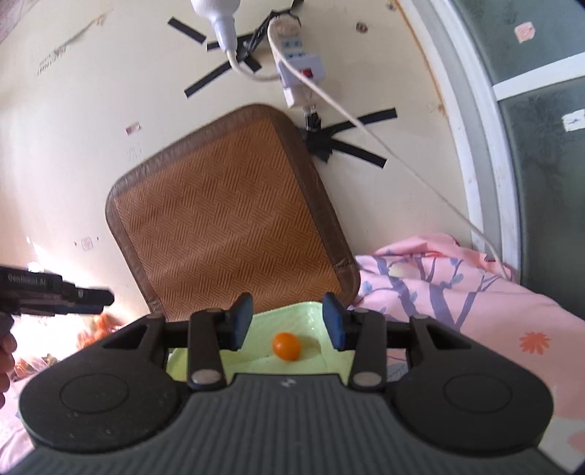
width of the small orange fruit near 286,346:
3 cm
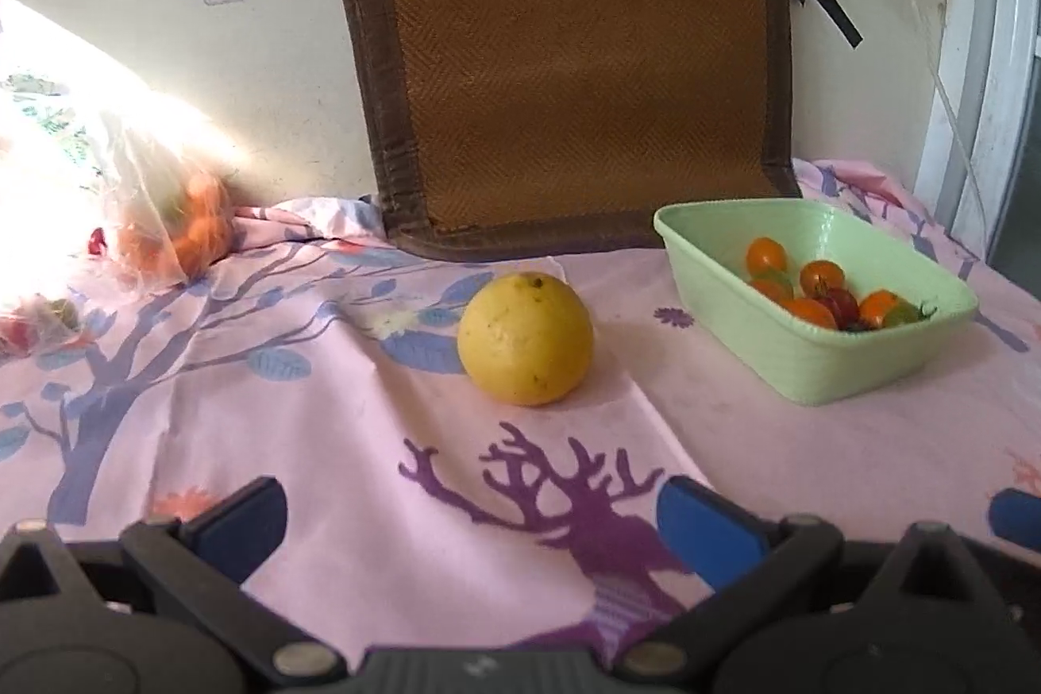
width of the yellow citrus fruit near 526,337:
6 cm
